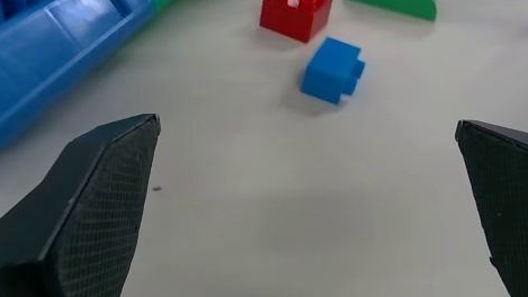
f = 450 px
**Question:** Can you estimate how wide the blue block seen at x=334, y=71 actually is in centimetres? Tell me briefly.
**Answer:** Close to 2.4 cm.

